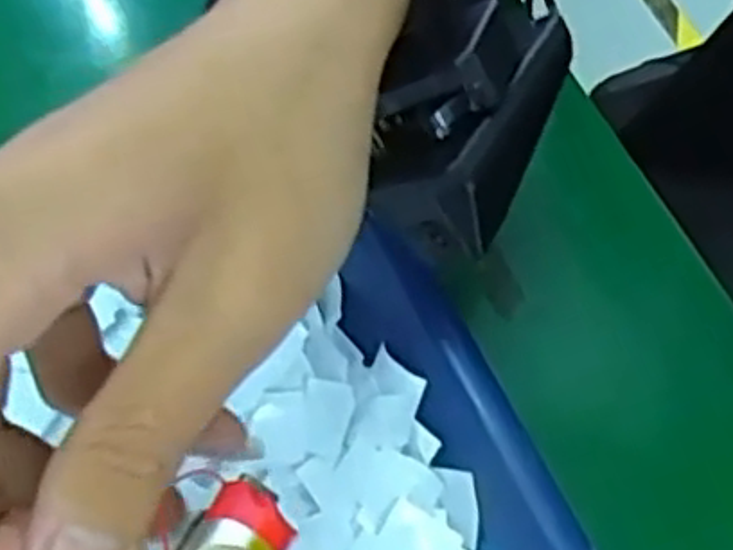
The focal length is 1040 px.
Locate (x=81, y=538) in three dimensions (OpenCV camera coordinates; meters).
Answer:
(-0.046, 0.042, 0.174)

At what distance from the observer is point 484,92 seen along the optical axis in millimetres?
237

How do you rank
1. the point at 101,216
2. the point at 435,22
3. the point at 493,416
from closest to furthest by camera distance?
1. the point at 101,216
2. the point at 435,22
3. the point at 493,416

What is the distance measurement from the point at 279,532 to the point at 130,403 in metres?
0.034

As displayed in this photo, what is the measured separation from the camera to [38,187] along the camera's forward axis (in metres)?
0.171

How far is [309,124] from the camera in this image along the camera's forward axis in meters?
0.194

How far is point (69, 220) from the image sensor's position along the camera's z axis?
171mm

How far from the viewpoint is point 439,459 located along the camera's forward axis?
28.5cm

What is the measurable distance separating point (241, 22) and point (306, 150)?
0.032 metres

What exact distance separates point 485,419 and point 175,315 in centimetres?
11.6

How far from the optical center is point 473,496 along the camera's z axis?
28.2 centimetres

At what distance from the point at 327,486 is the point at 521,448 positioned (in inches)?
2.16

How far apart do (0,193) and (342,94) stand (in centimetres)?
6.6

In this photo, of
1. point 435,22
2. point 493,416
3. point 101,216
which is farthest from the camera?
point 493,416

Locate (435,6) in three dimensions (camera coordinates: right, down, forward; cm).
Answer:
(1.6, -6.1, 23.3)

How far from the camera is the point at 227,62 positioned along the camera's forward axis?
0.638 feet

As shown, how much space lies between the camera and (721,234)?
0.328 meters

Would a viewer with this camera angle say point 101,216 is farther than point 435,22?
No

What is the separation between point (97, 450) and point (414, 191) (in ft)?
0.312

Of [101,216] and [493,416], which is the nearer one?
[101,216]

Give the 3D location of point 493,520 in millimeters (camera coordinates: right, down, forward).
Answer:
(33, 63, 281)

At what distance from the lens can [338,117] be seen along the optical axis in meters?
0.198

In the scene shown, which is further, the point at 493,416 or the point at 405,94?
the point at 493,416
